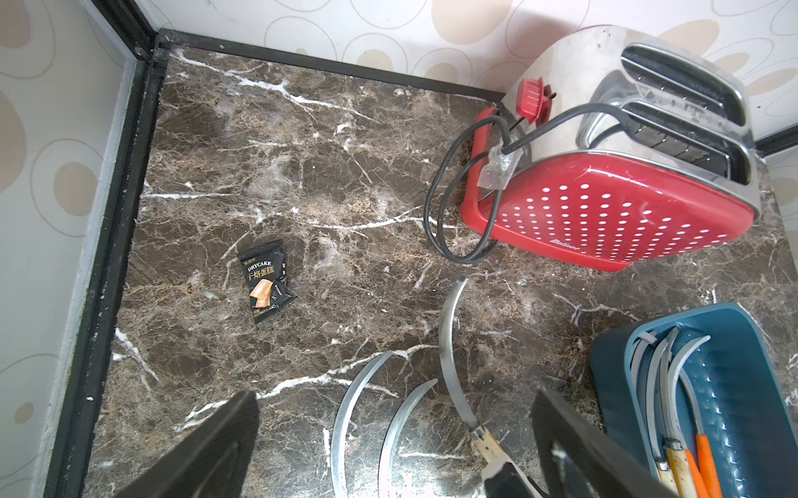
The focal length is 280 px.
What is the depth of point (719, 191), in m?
0.25
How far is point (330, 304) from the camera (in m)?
0.35
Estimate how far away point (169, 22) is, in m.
0.38
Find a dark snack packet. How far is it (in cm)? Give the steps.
Pixel: (262, 260)
Edge pixels: (259, 245), (276, 312)
Size in the image = √((276 − 259)² + (312 − 245)²) = 69 px
Real size ≈ 7.6 cm
Distance = focal length × real size / size in the image = 280 × 7.6 / 69 = 30.8 cm
